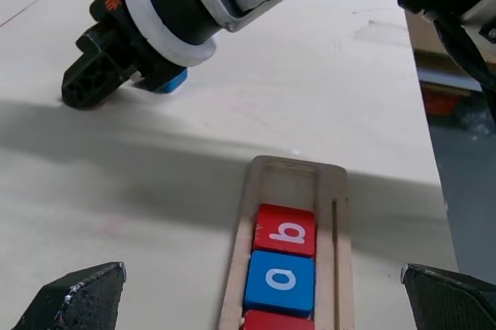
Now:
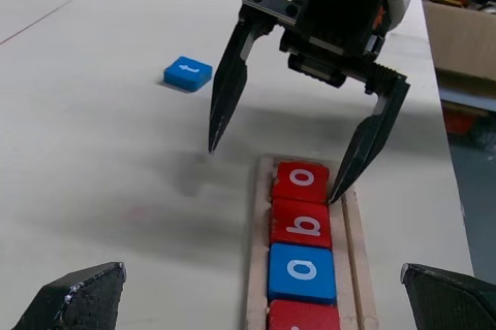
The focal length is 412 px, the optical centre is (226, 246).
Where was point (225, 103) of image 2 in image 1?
moved
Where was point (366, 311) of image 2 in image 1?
[341, 320]
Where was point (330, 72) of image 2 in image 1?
moved
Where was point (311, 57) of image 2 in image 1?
moved
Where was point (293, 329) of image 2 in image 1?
out of view
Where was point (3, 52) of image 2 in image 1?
out of view
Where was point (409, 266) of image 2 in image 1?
on the gripper
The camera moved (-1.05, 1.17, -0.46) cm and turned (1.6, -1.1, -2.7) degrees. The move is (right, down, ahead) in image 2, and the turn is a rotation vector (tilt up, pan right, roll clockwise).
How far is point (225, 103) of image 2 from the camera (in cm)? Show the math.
Same point in image 1: it moved, so can't triangulate
Depth by eye ≈ 23.2 cm
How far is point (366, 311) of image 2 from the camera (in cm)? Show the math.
Same point in image 1: (341, 320)
Lens distortion: small
Without the rotation = (341, 320) rotated by (-1.6, 1.1, 2.7) degrees = (346, 338)
Parallax in y = 338 − 311 = 27 px
Pixels from centre = 338 − 246 = 92 px
Depth = (focal length × move down − pixels from centre × move ahead) ÷ parallax = (412 × 1.17 − 92 × (-0.46)) ÷ 27 = (482.04 − (-42.32)) ÷ 27 = 524.36 ÷ 27 = 19.4 cm
